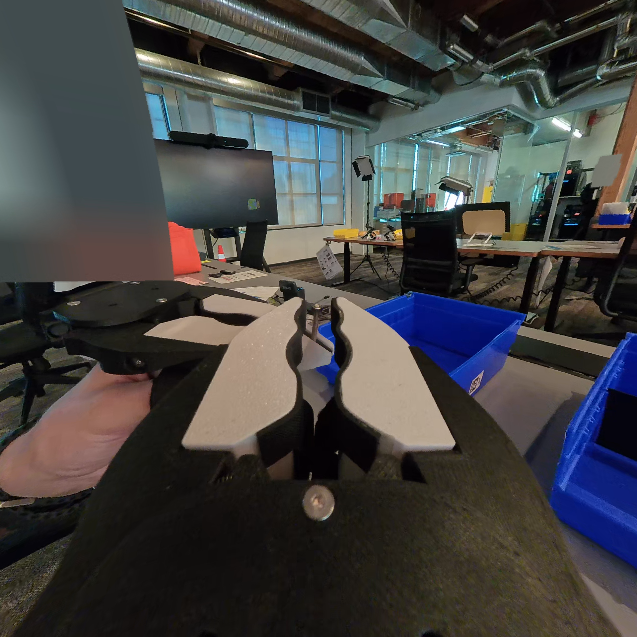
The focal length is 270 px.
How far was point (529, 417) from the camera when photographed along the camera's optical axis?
14.51 inches

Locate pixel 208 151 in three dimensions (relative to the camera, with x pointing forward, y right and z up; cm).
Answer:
(325.8, -134.1, 203.6)

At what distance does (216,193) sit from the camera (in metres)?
3.418

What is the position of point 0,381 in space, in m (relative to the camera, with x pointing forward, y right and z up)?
(1.844, -2.194, -0.432)

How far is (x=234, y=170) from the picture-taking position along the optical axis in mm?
3473

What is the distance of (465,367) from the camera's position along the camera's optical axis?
0.317m

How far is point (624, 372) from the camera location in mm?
377

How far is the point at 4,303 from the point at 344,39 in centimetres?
419.9

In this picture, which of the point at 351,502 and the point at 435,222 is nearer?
the point at 351,502

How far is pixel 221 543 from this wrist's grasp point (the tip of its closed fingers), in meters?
0.111

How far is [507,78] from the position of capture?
378.7cm

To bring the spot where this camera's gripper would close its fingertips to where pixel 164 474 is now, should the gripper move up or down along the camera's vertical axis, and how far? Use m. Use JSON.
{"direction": "down", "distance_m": 0.042}

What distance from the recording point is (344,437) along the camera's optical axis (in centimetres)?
7.3

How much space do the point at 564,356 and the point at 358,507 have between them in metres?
0.655

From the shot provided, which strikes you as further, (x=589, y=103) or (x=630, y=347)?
(x=589, y=103)

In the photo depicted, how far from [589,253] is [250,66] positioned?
5.026 m

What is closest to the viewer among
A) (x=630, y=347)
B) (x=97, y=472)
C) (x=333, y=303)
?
(x=333, y=303)

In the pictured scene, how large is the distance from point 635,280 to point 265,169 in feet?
12.520

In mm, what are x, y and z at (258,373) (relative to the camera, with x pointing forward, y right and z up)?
(83, -19, -17)

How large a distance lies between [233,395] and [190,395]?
12mm

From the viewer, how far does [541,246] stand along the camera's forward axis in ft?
7.026

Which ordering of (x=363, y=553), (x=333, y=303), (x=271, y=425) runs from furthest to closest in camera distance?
(x=333, y=303)
(x=271, y=425)
(x=363, y=553)

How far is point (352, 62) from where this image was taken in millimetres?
3382

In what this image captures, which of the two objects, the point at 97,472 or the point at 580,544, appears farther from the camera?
the point at 580,544

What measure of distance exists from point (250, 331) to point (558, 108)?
670.8 centimetres

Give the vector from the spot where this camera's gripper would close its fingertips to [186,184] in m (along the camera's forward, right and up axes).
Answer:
(3.066, -1.580, 1.600)

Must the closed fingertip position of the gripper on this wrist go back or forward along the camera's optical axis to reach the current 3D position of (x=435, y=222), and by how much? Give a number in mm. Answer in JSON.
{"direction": "forward", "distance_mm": 1844}
